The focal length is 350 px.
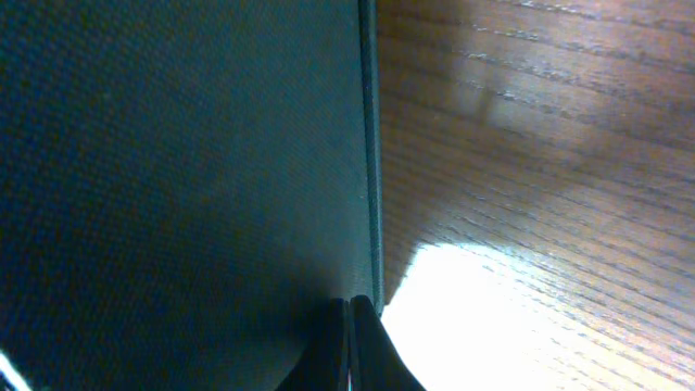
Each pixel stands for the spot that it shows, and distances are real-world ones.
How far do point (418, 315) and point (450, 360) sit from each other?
0.062ft

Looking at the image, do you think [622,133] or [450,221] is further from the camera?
[450,221]

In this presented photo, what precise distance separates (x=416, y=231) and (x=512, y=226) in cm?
2.6

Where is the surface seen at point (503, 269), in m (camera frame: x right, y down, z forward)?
(0.041, 0.020, 0.091)

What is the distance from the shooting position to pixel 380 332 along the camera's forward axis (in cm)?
7.1

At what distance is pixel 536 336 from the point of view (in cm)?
9.4

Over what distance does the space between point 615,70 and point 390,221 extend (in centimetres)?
6.3

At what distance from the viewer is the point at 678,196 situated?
2.51 inches

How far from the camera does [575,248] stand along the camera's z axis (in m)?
0.078

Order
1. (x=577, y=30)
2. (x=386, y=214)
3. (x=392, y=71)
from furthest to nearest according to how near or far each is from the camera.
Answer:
(x=386, y=214)
(x=392, y=71)
(x=577, y=30)

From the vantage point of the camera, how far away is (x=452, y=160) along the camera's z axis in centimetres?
8.5

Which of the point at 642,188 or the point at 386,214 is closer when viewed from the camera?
the point at 642,188

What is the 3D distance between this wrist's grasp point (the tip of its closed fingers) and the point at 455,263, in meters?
0.035

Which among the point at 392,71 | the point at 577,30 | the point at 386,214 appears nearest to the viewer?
the point at 577,30

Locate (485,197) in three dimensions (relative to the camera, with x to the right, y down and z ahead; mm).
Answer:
(34, 1, 84)

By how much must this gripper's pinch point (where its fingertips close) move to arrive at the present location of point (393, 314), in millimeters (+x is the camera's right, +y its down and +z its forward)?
(17, 7, 28)

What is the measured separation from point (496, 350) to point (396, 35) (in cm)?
9.3

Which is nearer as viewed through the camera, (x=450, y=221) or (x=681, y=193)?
(x=681, y=193)

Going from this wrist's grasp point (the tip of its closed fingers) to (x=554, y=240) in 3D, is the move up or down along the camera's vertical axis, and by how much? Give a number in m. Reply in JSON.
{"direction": "up", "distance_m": 0.024}

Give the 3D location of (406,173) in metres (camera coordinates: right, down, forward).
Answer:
(0.017, -0.005, 0.094)

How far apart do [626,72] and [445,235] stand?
5.2 cm

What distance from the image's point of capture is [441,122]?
3.23 inches

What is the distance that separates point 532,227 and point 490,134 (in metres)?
0.024

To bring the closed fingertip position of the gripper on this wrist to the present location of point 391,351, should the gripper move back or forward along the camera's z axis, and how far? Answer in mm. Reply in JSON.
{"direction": "back", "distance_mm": 31}

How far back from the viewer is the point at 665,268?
0.070m

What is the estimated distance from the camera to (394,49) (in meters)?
0.080

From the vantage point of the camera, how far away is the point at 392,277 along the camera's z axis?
0.377 ft
